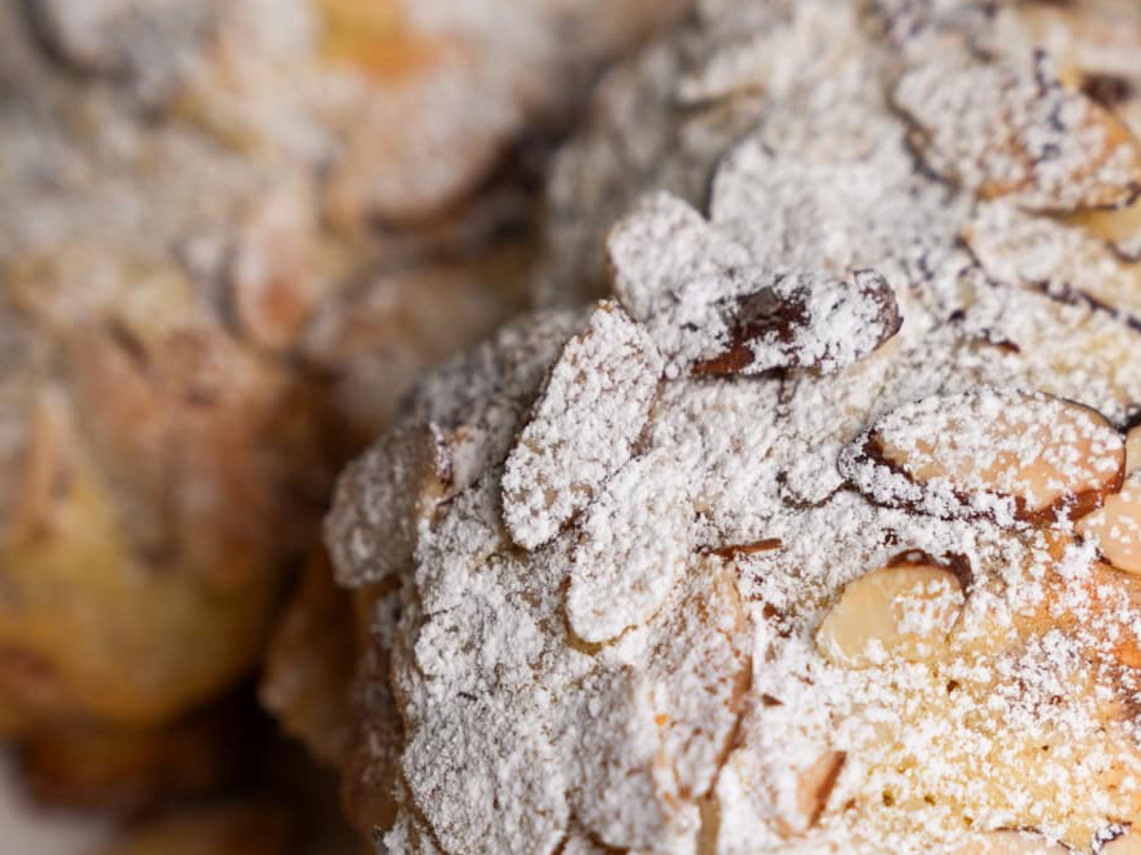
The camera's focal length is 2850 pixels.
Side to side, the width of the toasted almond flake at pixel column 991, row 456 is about 0.9 centimetres.
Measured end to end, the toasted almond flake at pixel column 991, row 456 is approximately 1.9 centimetres.
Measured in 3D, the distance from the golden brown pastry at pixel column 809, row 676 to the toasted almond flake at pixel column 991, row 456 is 2.1 centimetres.
